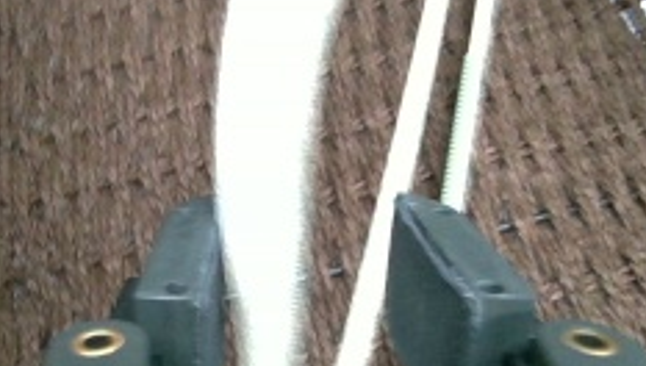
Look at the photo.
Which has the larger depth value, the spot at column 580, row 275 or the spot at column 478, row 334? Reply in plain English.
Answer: The farther one is the spot at column 580, row 275.
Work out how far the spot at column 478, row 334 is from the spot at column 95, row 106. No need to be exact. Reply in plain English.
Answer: roughly 19 cm
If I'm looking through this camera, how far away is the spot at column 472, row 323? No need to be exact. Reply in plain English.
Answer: It's about 7 cm away.
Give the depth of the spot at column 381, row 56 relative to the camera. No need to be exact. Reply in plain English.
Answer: It's 24 cm away.
